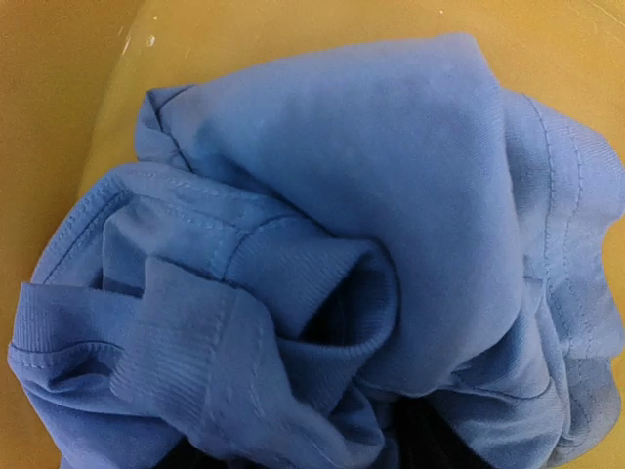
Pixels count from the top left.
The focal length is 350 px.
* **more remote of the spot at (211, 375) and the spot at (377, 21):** spot at (377, 21)
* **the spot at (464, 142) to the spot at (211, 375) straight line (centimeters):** 7
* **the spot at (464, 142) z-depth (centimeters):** 6
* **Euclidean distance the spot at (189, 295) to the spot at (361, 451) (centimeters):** 5
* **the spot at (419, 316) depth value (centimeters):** 7
